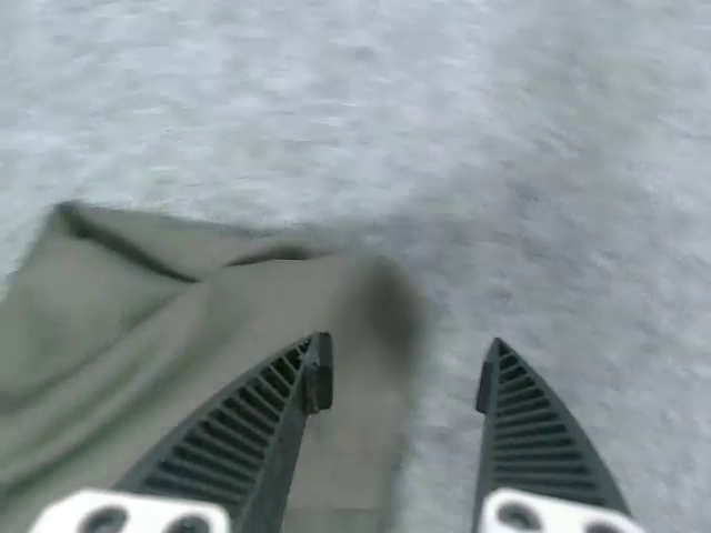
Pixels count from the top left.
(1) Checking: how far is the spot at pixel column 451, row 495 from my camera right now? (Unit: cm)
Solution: 22.1 cm
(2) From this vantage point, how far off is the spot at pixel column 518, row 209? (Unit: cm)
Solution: 23.3 cm
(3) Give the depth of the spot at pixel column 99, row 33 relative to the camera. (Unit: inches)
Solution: 8.8 in
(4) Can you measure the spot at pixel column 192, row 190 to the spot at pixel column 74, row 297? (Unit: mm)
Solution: 67 mm
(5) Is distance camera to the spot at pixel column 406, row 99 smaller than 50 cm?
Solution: Yes
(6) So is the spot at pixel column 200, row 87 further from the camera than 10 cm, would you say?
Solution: Yes
